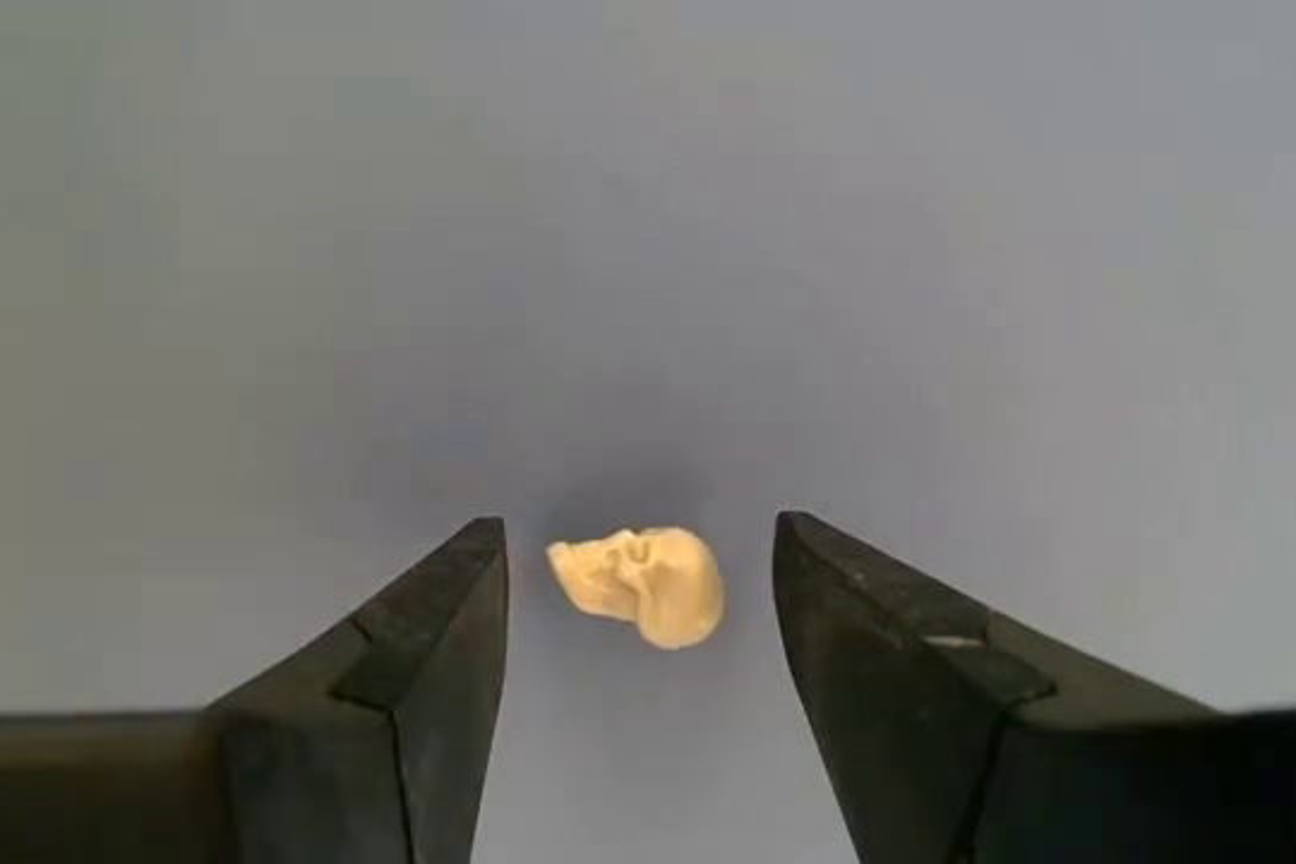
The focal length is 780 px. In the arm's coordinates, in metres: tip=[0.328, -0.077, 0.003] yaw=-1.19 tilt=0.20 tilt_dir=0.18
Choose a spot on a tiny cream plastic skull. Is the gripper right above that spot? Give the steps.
Tiny cream plastic skull: at (637, 577)
Going straight down, the gripper lands at: (634, 566)
Offset right in the image: about 0.000 m
Offset up in the image: about 0.000 m
Image right, in the arm's axes = (cos(yaw), sin(yaw)) = (cos(-1.19), sin(-1.19)) = (0.372, -0.928)
Image up, in the arm's axes = (-sin(yaw), cos(yaw)) = (0.928, 0.372)
Move = offset right * image right + offset up * image up = 0.000 * (0.372, -0.928) + 0.000 * (0.928, 0.372) = (0.000, 0.000) m
New position = tip + move = (0.328, -0.077) + (0.000, 0.000) = (0.328, -0.077) m
Distance to move = sqrt(0.000^2 + 0.000^2) = 0.000 m
Lined up (within 0.02 m)? 0.000 < 0.02, so yes
